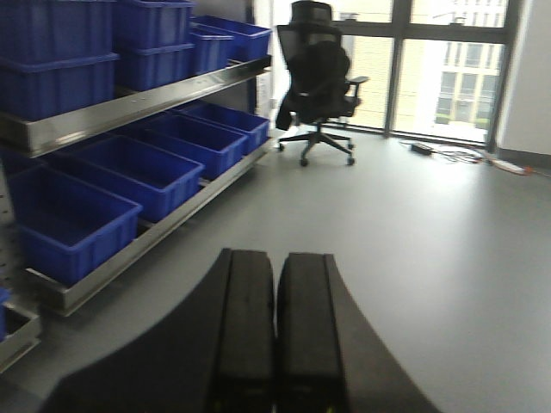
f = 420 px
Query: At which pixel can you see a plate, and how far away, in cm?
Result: plate not found
Query: Depth to point 429,294, please. In cm, please.
Result: 166 cm
Query: Less than 200 cm from the camera: is that where the shelf near 130,107 is? Return a boolean.
Result: true
